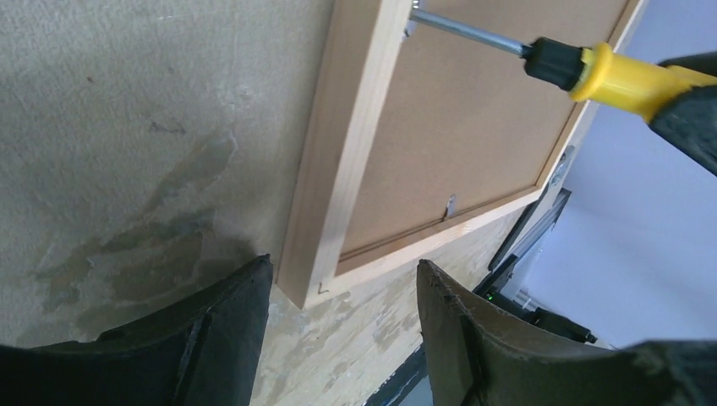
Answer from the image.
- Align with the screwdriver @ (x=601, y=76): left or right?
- I'd say right.
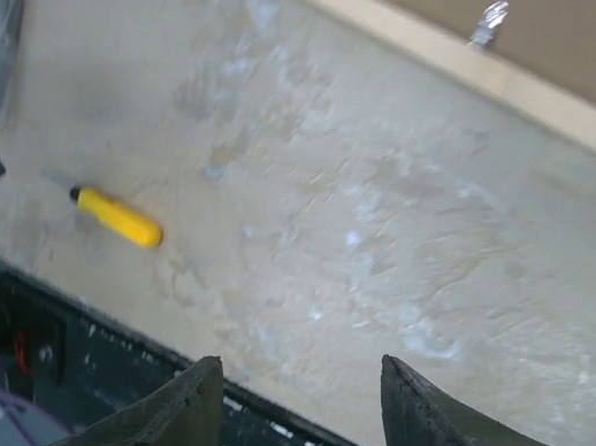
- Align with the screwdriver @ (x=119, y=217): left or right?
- I'd say left.
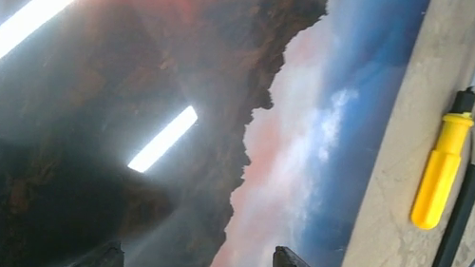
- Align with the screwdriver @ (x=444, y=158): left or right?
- I'd say right.
